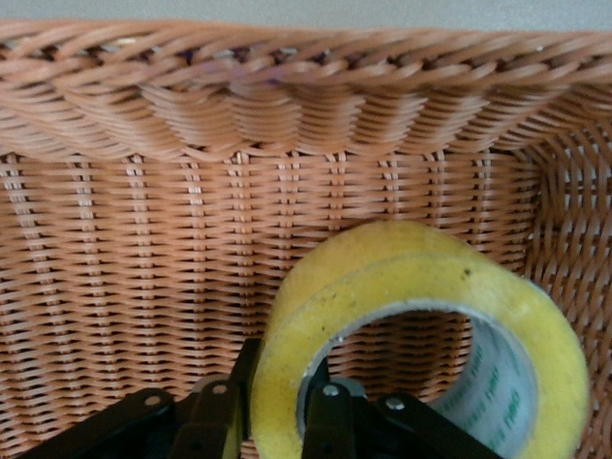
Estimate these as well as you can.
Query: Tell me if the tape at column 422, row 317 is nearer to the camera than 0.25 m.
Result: Yep.
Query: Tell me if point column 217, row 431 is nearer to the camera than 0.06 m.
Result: Nope.
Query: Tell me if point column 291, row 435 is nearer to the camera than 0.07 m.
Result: Nope.
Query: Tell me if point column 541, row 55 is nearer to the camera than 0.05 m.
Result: Nope.
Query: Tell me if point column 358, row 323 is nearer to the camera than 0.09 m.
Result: Nope.
